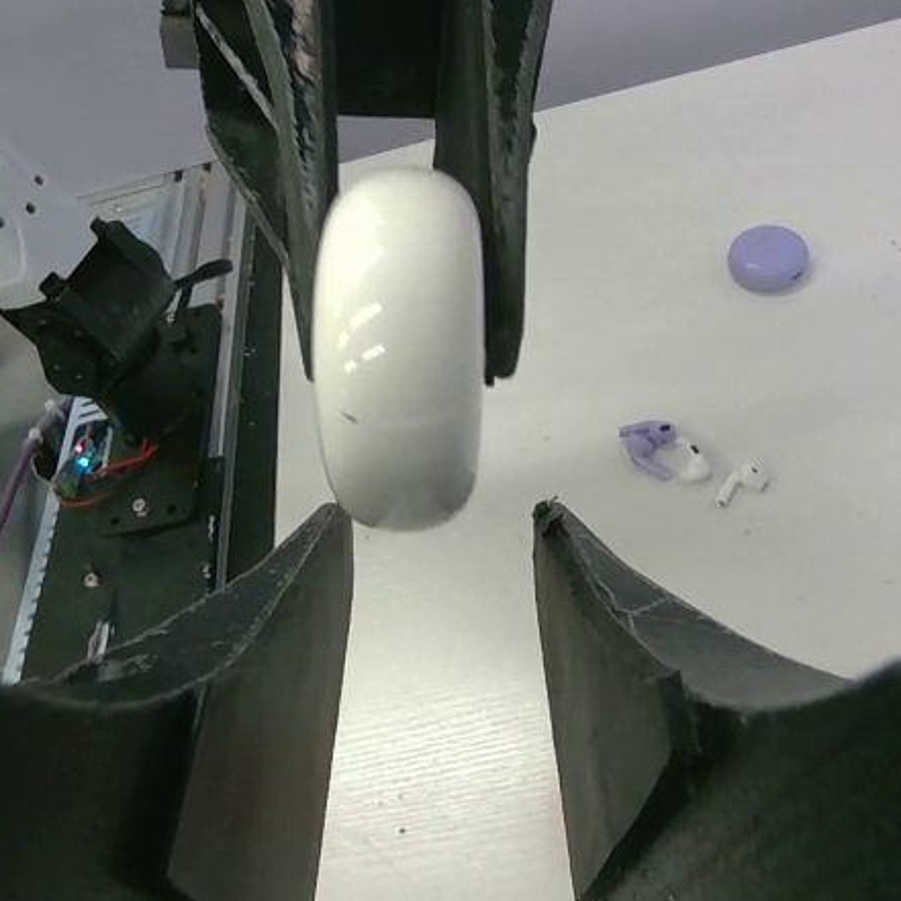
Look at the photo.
**Question:** tcp to the lilac disc at (767, 258) along the approach axis, how far
[cm]
**Answer:** Around 32.4 centimetres.

**Question:** Is the lilac disc at (767, 258) left or right of the robot hand?
**Answer:** Right.

**Question:** Project the fingertip-to-earbuds at (691, 464) vector onto the approach axis: how long is it in cm?
**Answer:** Around 18.2 centimetres.

**Question:** Do we move right or left to line up with the earbuds at (691, 464)?
**Answer:** Right.

